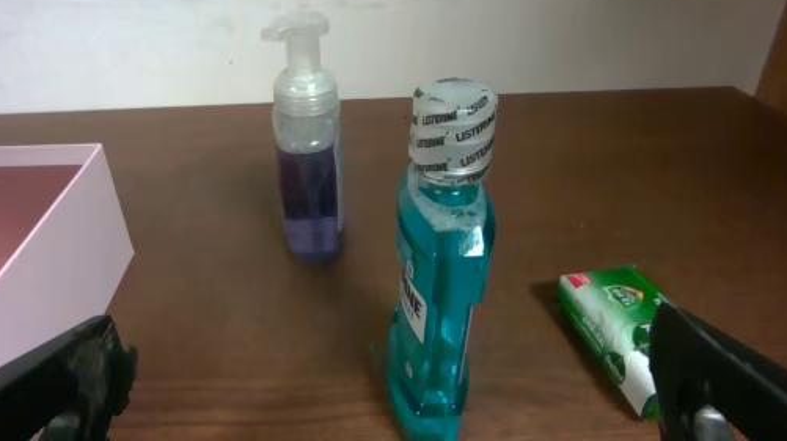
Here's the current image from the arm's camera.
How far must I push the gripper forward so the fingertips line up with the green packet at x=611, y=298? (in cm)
The green packet at x=611, y=298 is 16.2 centimeters ahead.
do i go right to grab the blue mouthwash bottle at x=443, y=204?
Yes.
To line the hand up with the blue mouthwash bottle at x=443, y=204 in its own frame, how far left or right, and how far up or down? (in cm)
It's 2.9 centimeters to the right and 2.4 centimeters down.
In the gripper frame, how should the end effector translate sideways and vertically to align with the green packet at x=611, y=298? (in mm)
The sideways and vertical offset from the gripper's axis to the green packet at x=611, y=298 is 142 millimeters to the right and 125 millimeters down.
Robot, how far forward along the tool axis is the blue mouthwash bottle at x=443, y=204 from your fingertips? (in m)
About 0.094 meters along the axis.
